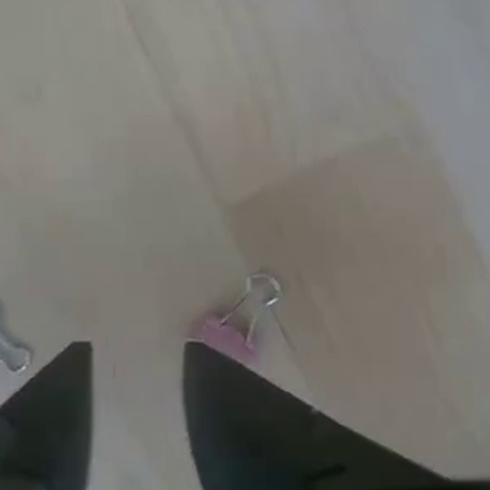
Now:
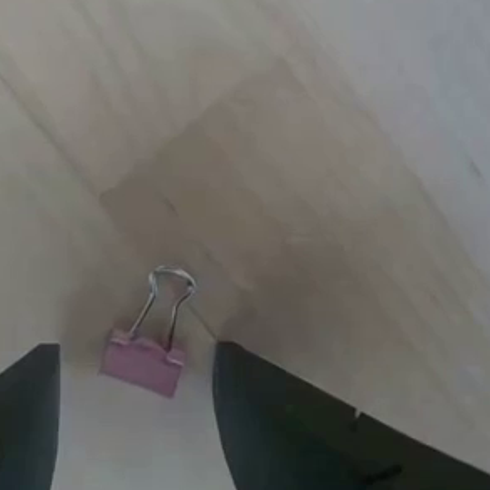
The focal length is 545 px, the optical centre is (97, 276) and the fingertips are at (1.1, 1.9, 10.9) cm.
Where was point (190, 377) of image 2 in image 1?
[258, 361]
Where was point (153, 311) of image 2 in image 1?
[242, 307]
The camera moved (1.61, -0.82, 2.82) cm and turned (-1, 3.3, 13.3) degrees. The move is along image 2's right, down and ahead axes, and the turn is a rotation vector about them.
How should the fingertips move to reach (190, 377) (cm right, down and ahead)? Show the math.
Match in image 1: (258, 361)
Lens distortion: small
Corrected for the turn = (258, 361) rotated by (1, -3.3, -13.3) degrees = (238, 315)
Shift in y = 315 − 377 = -62 px
Pixels from centre = 315 − 276 = 39 px
Depth = (focal length × move down − pixels from centre × move ahead) ÷ shift = (545 × (-0.82) − 39 × 2.82) ÷ (-62) = (-446.9 − 109.98) ÷ (-62) = -556.88 ÷ (-62) = 9.0 cm
Right of the camera = (x − centre x) × depth ÷ focal length = (190 − 97) × 9.0 ÷ 545 = 1.5 cm
Down from the camera = (y − centre y) × depth ÷ focal length = (377 − 276) × 9.0 ÷ 545 = 1.7 cm
Offset = (right, down, depth) − fingertips = (1.5, 1.7, 9.0) − (1.1, 1.9, 10.9) = (0.4, -0.2, -1.9) cm
If I closed now, would that point be between the fingertips? yes
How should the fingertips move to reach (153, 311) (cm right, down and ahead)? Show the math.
Match in image 1: (242, 307)
Lens distortion: small
Corrected for the turn = (242, 307) rotated by (1, -3.3, -13.3) degrees = (211, 267)
Shift in x = 211 − 153 = 58 px
Pixels from centre = 211 − 97 = 114 px
Depth = (focal length × move right − pixels from centre × move ahead) ÷ shift = (545 × 1.61 − 114 × 2.82) ÷ 58 = (877.45 − 321.48) ÷ 58 = 555.97 ÷ 58 = 9.6 cm
Right of the camera = (x − centre x) × depth ÷ focal length = (153 − 97) × 9.6 ÷ 545 = 1.0 cm
Down from the camera = (y − centre y) × depth ÷ focal length = (311 − 276) × 9.6 ÷ 545 = 0.6 cm
Offset = (right, down, depth) − fingertips = (1.0, 0.6, 9.6) − (1.1, 1.9, 10.9) = (-0.1, -1.3, -1.3) cm
If I closed now, would that point be between the fingertips? maybe
